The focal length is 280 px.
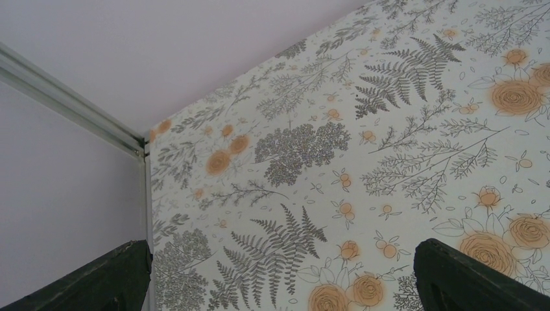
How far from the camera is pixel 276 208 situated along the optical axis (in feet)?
1.11

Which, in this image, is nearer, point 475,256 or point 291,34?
point 475,256

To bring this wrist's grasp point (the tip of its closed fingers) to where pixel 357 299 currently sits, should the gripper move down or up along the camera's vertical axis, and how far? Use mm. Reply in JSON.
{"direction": "down", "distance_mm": 101}

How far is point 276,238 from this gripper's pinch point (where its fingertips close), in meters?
0.23

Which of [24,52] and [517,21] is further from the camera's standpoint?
[24,52]

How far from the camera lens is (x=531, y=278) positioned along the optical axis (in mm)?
222

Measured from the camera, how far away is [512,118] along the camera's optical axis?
283 millimetres

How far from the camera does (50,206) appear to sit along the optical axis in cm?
33.9

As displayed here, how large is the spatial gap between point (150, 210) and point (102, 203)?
6.9cm

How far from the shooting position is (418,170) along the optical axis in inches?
11.62

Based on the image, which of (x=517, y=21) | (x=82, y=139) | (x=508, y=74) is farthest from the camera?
(x=82, y=139)

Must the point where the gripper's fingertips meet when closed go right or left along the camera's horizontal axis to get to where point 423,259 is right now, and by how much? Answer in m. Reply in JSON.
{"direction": "right", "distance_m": 0.045}

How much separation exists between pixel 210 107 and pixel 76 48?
0.663 feet

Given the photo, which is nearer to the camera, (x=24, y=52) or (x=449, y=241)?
(x=449, y=241)

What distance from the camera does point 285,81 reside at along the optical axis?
1.431ft

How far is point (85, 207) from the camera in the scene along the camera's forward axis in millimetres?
382

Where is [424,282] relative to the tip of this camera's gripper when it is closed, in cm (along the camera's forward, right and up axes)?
(-0.7, 4.5, -0.6)

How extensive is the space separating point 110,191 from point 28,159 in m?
0.12

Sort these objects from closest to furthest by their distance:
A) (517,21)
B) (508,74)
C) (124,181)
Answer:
1. (508,74)
2. (517,21)
3. (124,181)

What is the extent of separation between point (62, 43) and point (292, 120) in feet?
1.09

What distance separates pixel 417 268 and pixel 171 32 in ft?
1.42

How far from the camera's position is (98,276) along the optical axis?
70 mm

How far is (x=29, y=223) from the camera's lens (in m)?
0.31

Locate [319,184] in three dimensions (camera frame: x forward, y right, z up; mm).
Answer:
(332, 51, -35)

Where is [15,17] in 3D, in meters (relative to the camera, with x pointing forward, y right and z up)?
(0.342, -0.320, 0.169)

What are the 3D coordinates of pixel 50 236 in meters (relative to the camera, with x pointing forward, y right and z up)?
(0.323, -0.263, -0.095)

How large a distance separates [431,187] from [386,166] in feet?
0.16
